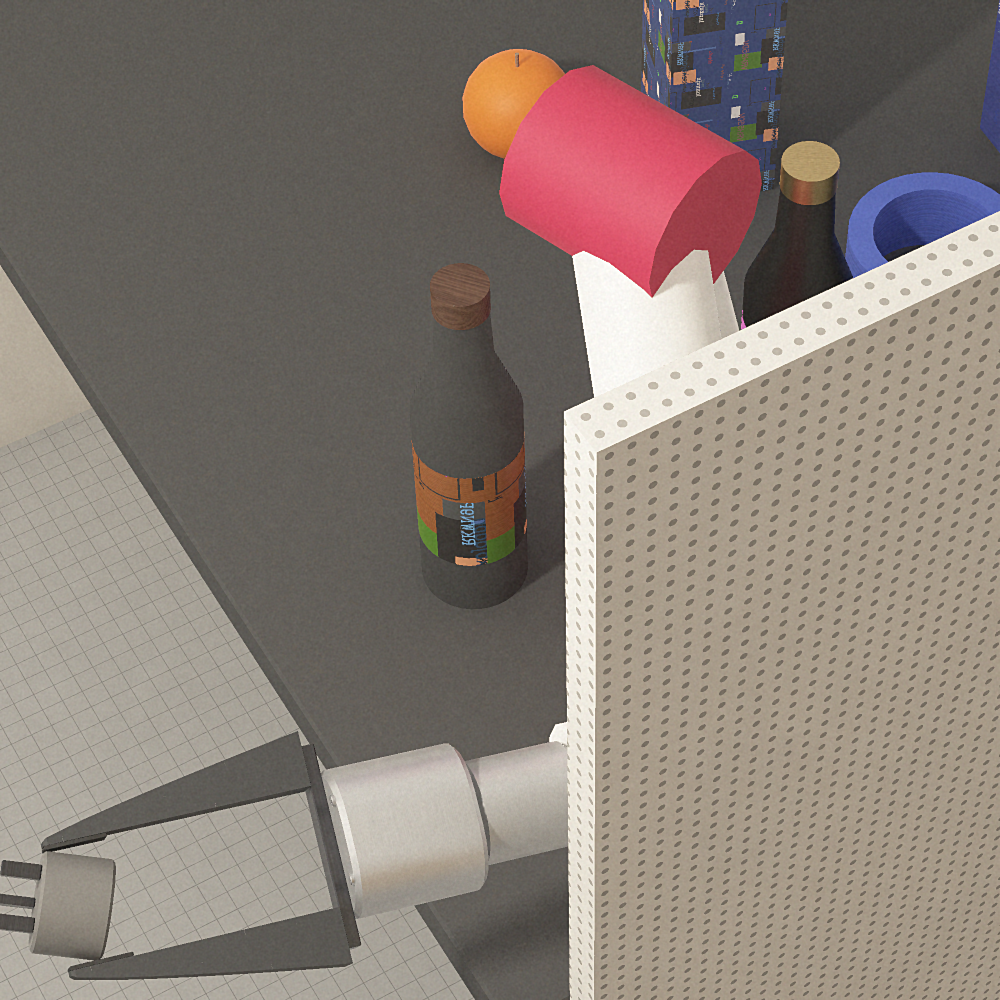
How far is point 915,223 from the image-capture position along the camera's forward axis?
5.435ft

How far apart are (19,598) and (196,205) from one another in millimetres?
840

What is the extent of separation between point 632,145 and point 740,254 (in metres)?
0.522

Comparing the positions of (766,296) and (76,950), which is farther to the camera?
(766,296)

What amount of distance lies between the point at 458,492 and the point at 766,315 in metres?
0.192

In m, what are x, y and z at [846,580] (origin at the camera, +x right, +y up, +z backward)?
(0.128, -0.030, -0.998)

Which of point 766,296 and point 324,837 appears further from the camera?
point 766,296

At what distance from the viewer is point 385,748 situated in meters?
1.448

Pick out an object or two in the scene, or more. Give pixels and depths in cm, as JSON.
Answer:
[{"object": "bottle", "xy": [468, 452], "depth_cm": 139.8}]

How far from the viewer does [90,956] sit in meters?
1.120

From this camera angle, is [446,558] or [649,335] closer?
[649,335]

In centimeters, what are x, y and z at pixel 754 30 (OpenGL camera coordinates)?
(15.1, 27.8, -159.8)

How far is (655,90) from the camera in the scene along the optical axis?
1.669 meters

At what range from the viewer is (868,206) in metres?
1.627

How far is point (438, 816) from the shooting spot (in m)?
1.149

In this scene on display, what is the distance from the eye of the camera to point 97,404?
63.91 inches

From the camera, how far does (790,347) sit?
88.1cm

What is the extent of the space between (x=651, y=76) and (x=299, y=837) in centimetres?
87.1
